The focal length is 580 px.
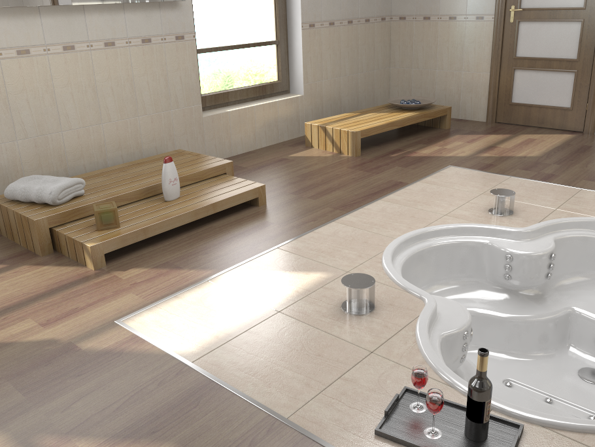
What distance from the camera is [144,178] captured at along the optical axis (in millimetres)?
3834

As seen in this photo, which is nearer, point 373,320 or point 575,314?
point 373,320

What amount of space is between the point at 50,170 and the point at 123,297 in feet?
5.27

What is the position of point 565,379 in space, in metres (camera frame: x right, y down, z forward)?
(1.42, 0.82, 3.07)

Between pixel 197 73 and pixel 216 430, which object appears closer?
pixel 216 430

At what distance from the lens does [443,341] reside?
2.45 m

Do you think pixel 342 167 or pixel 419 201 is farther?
pixel 342 167

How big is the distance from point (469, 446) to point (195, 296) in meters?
1.44

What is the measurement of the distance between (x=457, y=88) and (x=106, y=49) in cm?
373

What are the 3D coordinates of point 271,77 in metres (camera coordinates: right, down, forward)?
(-0.25, -1.40, 5.54)

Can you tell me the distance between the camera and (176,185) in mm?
3620

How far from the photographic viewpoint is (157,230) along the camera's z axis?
3.29m

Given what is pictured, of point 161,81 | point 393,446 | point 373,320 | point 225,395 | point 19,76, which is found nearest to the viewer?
point 393,446

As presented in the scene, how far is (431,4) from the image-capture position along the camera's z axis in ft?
20.0

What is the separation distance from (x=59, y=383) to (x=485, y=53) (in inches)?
204

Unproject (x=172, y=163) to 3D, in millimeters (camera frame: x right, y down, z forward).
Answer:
(-768, -371, 3578)

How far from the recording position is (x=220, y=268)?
3.02m

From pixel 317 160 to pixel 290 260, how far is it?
1981 mm

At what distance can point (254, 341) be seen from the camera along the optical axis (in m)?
2.37

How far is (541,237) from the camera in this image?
11.0 feet

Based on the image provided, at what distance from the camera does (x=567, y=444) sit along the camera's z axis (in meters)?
1.77

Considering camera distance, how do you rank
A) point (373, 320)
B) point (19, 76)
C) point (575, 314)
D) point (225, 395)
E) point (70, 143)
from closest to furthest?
point (225, 395) < point (373, 320) < point (575, 314) < point (19, 76) < point (70, 143)

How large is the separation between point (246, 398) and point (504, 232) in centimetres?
196
